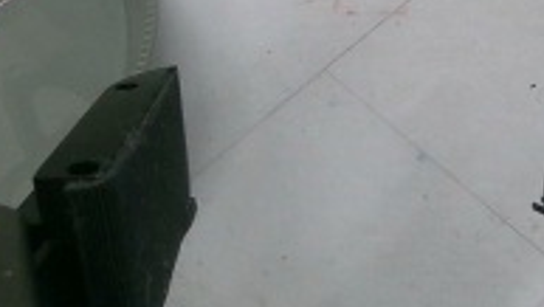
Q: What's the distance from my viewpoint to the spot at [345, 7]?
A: 200 mm.
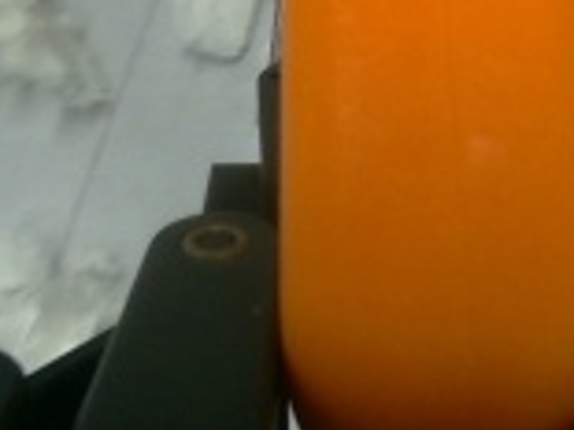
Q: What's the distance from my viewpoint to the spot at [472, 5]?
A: 70 mm.
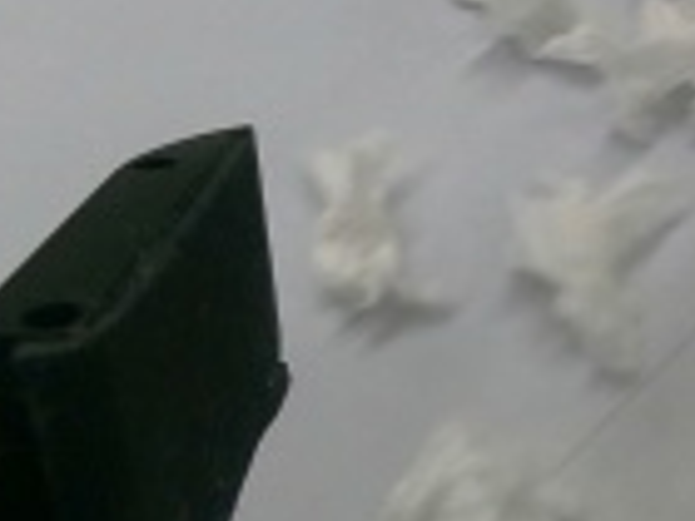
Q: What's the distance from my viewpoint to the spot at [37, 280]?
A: 87 mm.
